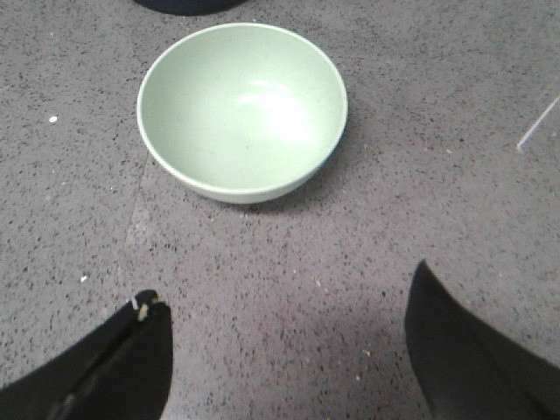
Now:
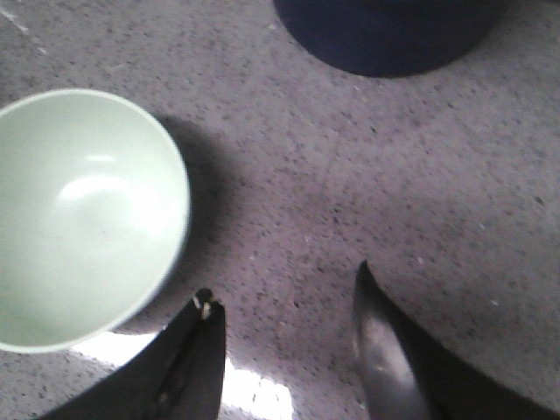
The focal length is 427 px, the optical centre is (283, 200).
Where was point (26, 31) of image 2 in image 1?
out of view
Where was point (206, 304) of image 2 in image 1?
on the gripper
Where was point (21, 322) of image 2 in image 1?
out of view
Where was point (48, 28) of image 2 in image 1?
out of view
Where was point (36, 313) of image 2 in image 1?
out of view
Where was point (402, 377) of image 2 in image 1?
on the gripper
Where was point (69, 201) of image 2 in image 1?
out of view
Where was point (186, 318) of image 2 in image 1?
on the gripper
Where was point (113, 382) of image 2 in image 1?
on the gripper
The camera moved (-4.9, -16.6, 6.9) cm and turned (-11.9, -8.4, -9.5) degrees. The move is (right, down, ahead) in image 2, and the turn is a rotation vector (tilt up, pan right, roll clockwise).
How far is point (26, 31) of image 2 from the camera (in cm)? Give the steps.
Match in image 1: out of view, so can't triangulate
Depth by eye ~ 30.6 cm
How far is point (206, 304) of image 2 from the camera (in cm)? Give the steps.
Match in image 1: it moves with the camera, so can't triangulate
Depth by eye ~ 10.2 cm
